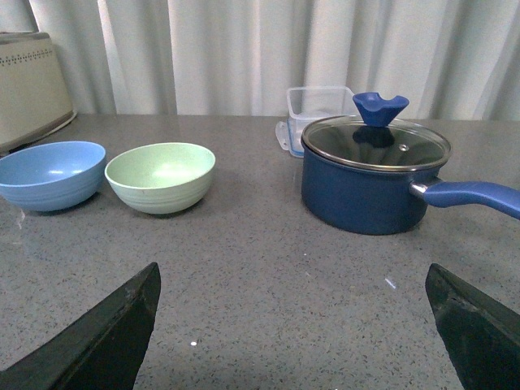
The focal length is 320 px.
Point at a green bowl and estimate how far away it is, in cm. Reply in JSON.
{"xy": [158, 178], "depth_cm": 45.7}
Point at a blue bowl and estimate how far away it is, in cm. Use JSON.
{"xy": [33, 175], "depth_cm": 44.1}
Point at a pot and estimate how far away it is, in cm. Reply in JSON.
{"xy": [370, 182], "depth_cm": 32.8}
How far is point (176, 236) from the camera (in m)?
0.368
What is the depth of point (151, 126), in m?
0.699
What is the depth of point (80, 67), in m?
0.731
